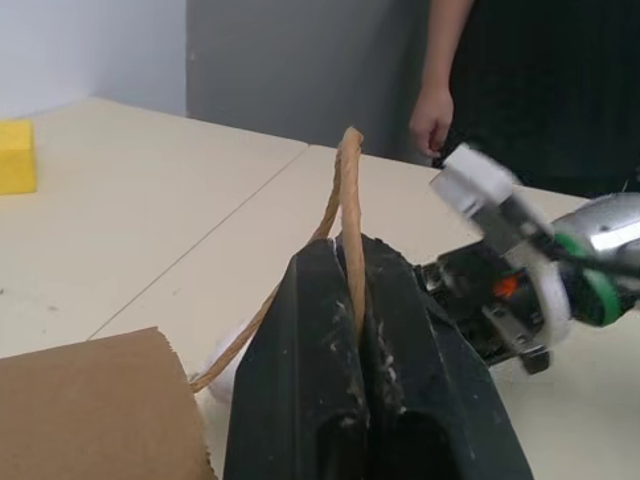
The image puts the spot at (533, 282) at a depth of 253 millimeters.
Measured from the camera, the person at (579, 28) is 851 millimeters away.
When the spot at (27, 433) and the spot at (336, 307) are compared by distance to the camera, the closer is the spot at (336, 307).
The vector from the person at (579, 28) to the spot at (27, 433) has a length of 971 millimeters.
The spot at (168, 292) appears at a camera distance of 411 millimeters.
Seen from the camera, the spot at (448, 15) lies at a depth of 872 millimeters.
